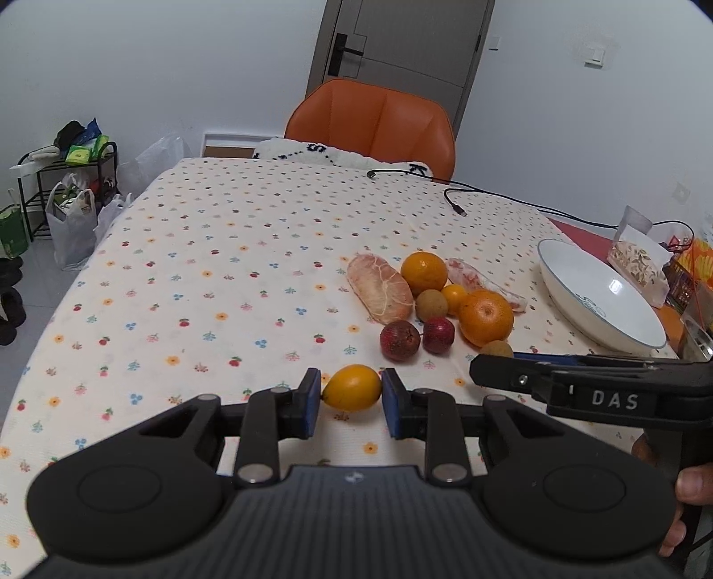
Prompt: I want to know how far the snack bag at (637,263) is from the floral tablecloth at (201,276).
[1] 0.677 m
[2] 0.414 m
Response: 1

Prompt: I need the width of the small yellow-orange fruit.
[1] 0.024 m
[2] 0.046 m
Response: 1

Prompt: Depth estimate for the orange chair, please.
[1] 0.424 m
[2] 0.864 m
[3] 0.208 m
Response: 2

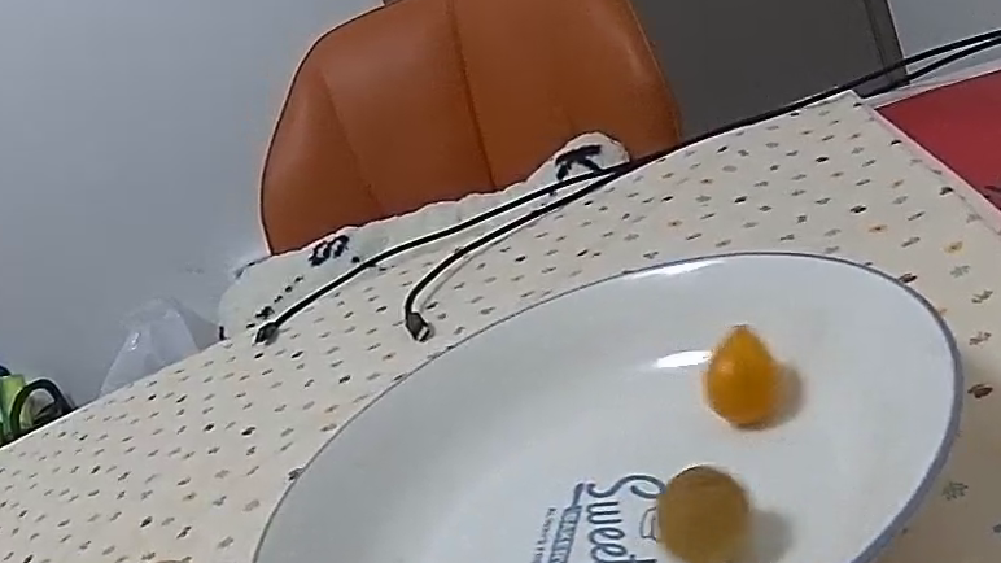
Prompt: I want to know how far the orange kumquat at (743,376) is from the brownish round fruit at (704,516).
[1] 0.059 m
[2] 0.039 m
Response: 1

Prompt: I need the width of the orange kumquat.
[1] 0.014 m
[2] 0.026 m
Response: 2

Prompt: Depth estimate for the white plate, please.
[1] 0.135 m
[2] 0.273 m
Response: 2

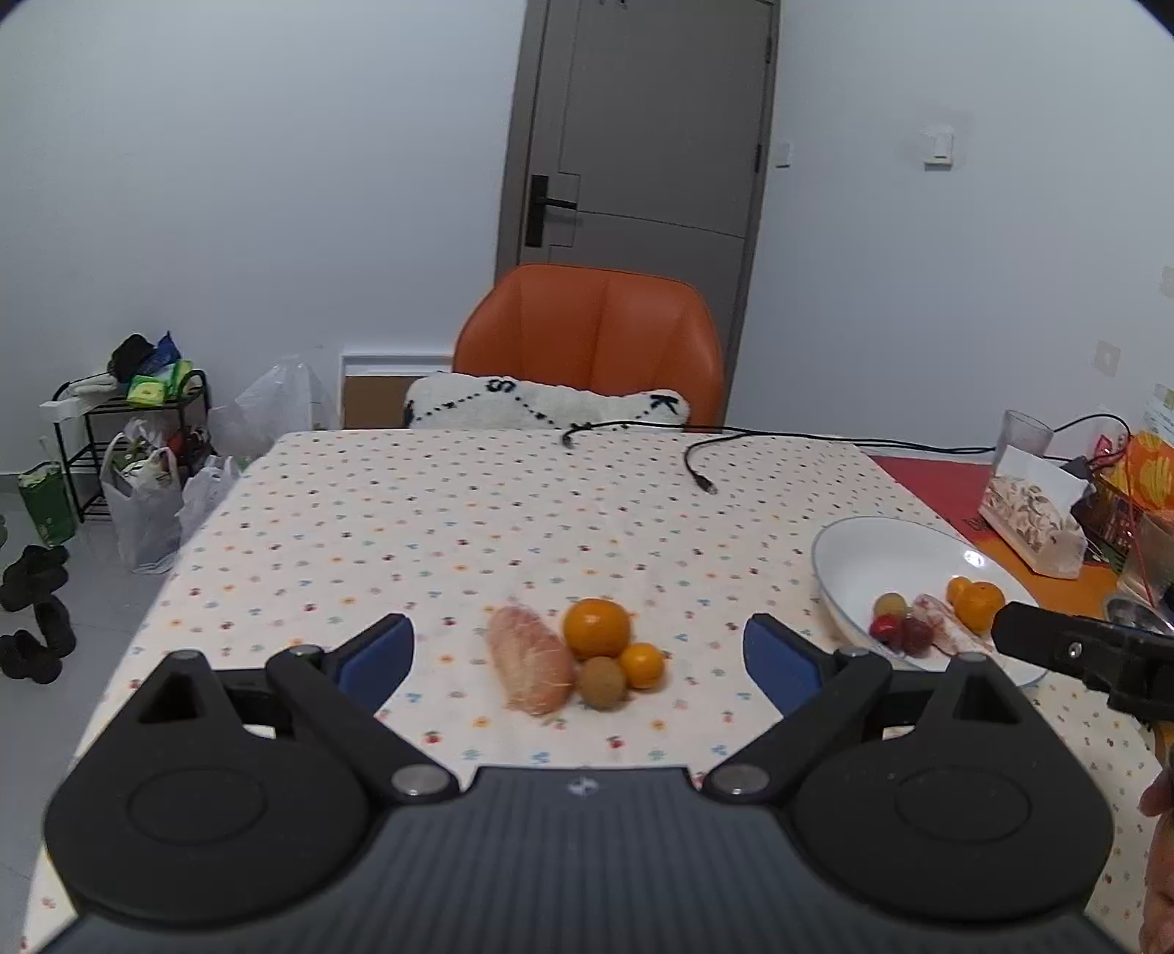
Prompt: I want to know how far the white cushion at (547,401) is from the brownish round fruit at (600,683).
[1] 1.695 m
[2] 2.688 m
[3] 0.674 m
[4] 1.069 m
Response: 3

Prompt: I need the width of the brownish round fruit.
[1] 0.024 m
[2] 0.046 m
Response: 1

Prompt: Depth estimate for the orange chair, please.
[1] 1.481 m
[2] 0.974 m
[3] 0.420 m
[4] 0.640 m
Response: 2

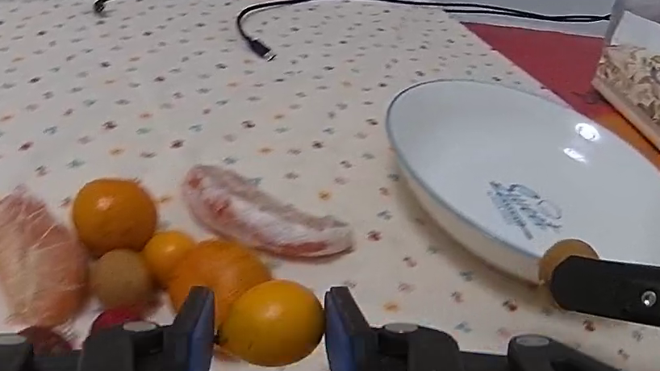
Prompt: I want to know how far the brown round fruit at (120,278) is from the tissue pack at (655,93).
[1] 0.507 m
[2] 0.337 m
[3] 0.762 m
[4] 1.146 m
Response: 1

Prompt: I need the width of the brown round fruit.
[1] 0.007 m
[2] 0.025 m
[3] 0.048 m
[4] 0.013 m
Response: 2

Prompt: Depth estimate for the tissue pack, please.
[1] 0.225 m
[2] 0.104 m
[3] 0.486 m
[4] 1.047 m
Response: 3

